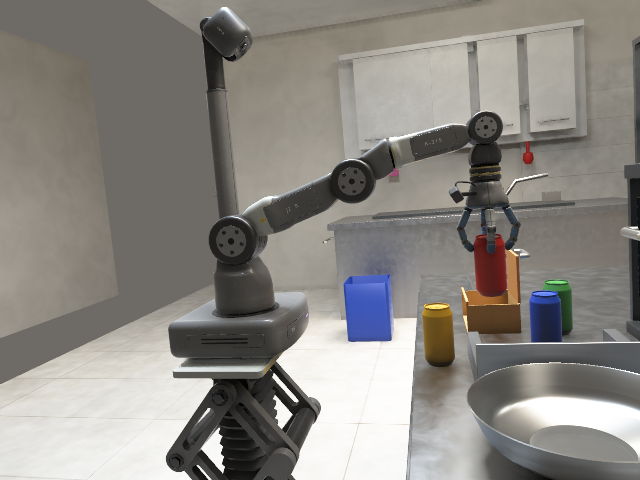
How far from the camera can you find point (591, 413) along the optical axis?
0.70 m

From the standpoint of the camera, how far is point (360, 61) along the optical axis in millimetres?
5489

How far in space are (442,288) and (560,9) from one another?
16.447ft

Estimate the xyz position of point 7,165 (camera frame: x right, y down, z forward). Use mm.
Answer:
(-3419, -815, 5309)

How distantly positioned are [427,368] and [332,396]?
2100 mm

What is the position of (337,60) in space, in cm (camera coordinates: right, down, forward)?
(20.5, -210.8, 569.8)

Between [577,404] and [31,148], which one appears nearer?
[577,404]

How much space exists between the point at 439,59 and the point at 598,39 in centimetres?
172.0

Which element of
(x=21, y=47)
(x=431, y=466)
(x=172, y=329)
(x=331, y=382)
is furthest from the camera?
(x=21, y=47)

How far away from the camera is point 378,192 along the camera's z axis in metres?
5.94

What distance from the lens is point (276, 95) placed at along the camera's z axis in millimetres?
6072

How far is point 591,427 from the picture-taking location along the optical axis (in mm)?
681

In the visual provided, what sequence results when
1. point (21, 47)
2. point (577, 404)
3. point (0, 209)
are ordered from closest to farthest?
point (577, 404) → point (0, 209) → point (21, 47)

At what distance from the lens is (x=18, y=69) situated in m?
5.54

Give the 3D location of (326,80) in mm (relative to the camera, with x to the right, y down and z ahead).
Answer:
(79, -1946, 5920)

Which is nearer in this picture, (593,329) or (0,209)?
(593,329)

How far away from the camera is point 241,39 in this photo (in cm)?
112.4

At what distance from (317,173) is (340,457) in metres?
4.24

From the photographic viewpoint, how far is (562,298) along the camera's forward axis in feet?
3.54

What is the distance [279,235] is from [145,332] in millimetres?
2128

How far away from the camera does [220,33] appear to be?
1.11m

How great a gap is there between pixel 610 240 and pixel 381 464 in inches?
120.43

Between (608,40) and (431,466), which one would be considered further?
(608,40)
